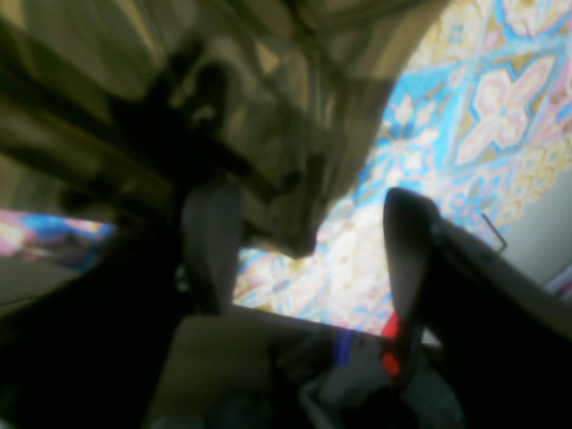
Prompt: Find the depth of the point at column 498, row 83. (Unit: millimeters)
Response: 215 millimeters

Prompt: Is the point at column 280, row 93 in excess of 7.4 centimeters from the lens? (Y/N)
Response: Y

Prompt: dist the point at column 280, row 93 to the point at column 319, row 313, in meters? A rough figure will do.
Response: 0.20 meters

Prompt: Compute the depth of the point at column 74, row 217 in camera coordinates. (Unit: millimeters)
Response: 165 millimeters

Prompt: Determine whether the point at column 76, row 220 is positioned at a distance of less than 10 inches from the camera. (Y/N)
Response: Y

